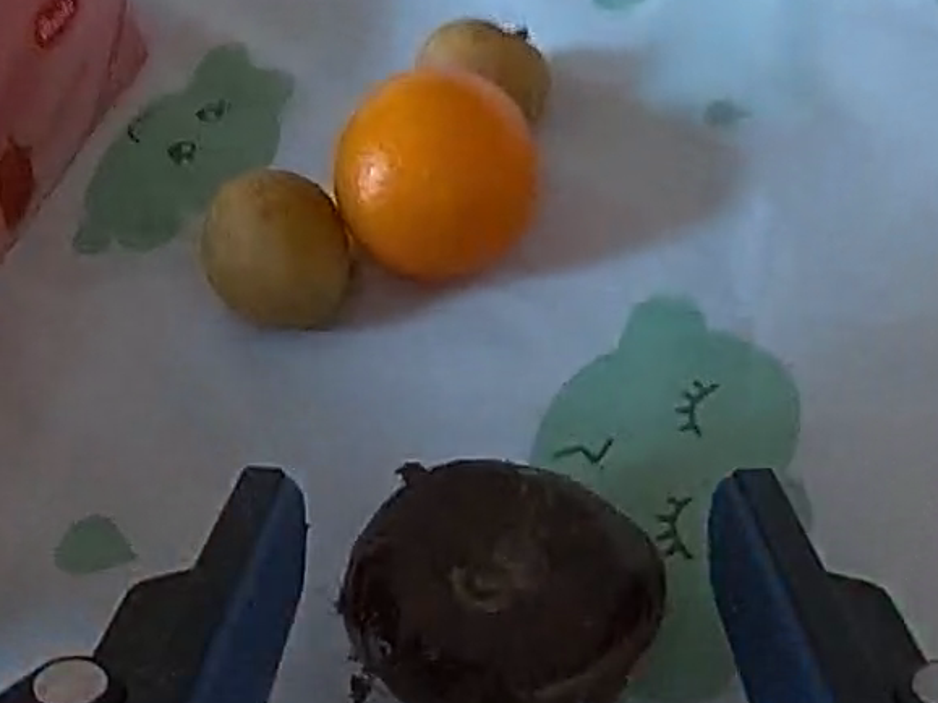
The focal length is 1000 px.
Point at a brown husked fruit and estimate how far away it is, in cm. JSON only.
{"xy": [475, 46], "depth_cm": 19.5}
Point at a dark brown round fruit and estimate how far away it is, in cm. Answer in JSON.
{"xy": [503, 601], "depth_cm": 10.1}
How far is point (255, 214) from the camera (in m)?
0.164
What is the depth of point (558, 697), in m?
0.101
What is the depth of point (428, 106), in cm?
16.6
